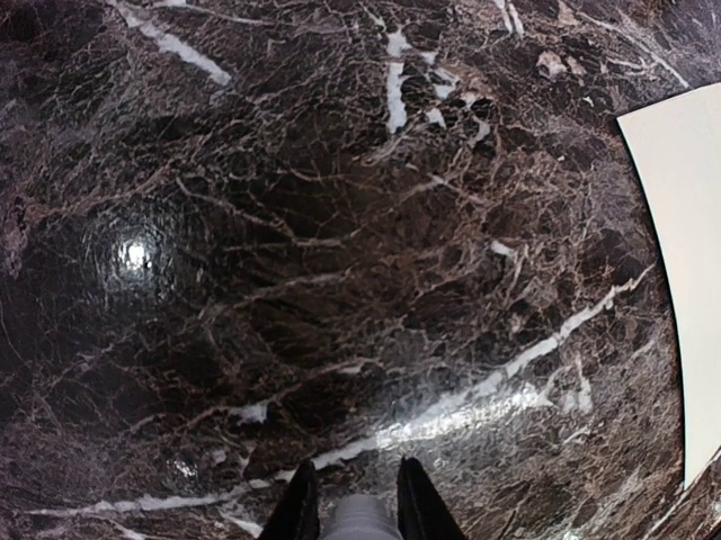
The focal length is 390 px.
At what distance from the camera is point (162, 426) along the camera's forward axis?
103 mm

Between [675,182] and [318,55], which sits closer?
[318,55]

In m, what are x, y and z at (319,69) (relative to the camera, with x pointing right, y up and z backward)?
(-0.010, 0.064, -0.110)

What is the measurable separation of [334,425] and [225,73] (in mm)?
114

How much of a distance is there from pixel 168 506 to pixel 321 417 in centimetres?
6.3

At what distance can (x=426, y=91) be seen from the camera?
0.383 ft

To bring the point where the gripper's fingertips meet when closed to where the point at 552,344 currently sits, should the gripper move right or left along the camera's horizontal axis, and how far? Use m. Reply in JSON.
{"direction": "right", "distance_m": 0.071}

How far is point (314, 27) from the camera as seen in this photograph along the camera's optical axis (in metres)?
0.110

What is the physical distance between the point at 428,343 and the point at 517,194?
0.060 m

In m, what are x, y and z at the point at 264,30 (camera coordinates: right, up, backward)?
(-0.028, 0.078, -0.107)

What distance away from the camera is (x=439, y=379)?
0.119 m

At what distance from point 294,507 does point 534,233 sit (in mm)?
113

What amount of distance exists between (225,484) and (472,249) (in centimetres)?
11.0

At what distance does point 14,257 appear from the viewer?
9.3 cm

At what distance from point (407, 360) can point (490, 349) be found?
0.097 feet

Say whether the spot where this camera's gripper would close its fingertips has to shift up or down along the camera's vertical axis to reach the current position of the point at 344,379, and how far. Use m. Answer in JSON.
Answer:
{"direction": "up", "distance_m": 0.022}

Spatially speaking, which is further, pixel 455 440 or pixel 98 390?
pixel 455 440

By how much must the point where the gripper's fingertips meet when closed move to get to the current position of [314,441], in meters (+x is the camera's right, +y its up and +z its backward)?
(-0.014, 0.001, -0.019)

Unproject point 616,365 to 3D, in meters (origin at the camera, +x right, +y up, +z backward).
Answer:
(0.112, -0.040, -0.134)

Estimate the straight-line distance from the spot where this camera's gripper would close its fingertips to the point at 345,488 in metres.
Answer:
0.028

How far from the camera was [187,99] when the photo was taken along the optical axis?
0.339 ft

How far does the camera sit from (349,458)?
11.4 centimetres

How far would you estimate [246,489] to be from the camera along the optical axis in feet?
0.353

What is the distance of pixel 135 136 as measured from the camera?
101 millimetres
